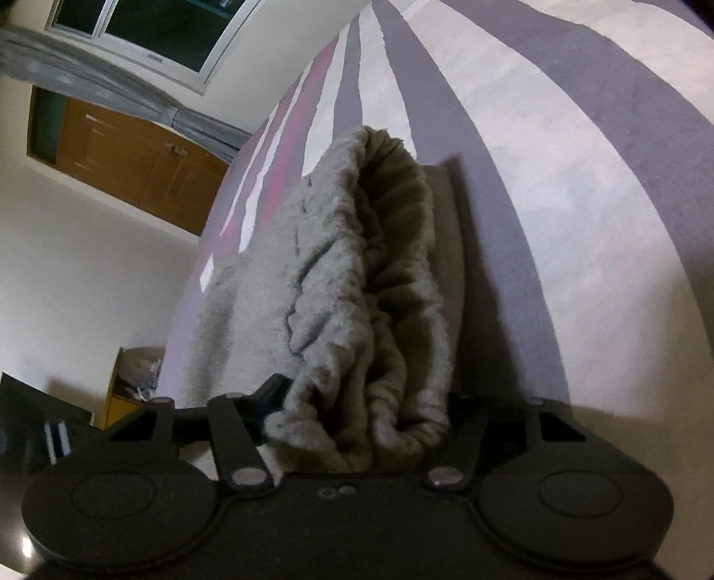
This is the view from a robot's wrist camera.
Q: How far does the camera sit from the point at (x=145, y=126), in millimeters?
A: Approximately 1623 mm.
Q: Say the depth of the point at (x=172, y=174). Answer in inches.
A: Depth: 78.2 in.
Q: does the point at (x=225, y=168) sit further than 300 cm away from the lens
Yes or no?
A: No
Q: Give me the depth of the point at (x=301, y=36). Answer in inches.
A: Looks like 51.9 in.
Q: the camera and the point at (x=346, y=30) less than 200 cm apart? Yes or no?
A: Yes
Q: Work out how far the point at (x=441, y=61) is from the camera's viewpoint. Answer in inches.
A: Its depth is about 8.2 in.
